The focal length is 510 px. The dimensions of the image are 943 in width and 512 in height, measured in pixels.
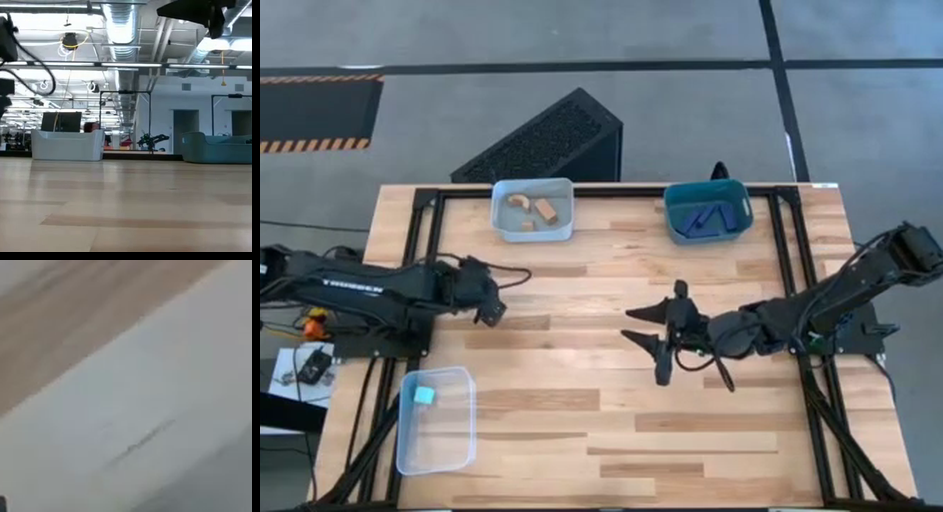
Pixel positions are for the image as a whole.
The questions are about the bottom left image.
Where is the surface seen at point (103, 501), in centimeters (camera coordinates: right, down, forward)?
(-0.7, 3.4, 14.6)

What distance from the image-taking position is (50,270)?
0.532 feet

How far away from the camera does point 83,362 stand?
0.510 ft

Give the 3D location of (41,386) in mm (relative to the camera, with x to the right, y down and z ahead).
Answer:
(-26, 0, 154)

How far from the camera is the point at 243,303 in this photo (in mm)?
159

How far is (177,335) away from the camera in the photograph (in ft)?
0.514

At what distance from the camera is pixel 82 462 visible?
149mm

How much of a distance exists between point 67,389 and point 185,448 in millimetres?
39

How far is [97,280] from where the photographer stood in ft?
0.529

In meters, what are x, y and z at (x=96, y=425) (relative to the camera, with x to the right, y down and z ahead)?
(-0.009, 0.012, 0.151)

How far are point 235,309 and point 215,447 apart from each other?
42mm

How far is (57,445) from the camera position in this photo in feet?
0.492

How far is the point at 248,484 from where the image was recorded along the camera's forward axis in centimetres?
14.7

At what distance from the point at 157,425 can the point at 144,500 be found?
22mm

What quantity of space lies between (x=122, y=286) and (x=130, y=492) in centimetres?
6.3

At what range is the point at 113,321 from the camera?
0.158m

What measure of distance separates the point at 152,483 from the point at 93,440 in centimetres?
2.1
